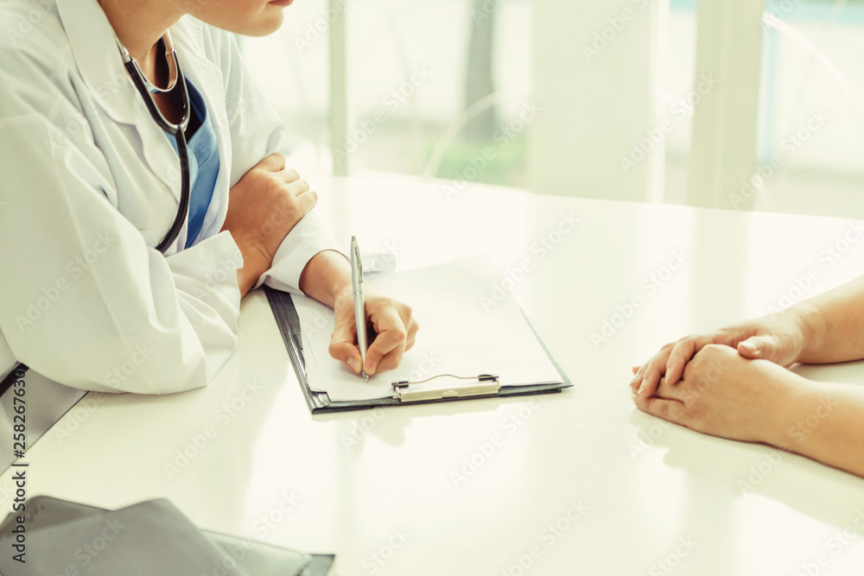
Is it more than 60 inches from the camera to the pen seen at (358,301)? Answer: no
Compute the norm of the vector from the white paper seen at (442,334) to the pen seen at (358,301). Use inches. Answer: 4.2 inches
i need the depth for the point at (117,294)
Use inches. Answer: 43.4 inches
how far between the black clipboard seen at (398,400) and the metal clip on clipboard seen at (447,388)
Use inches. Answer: 1.7 inches
